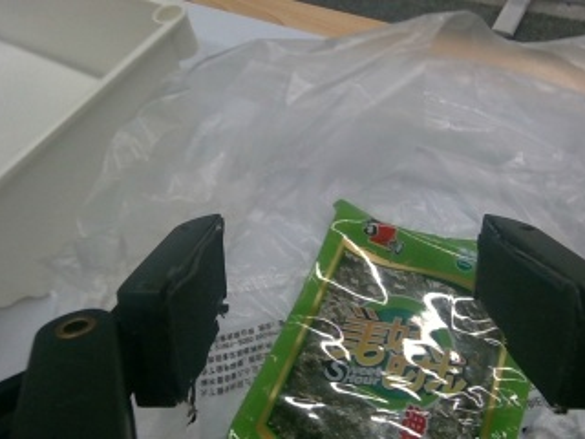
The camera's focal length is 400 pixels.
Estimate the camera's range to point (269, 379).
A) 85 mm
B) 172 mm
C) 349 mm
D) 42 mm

B)

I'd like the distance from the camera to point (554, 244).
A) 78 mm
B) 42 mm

A)

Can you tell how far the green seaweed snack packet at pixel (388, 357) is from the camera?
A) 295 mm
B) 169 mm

B)

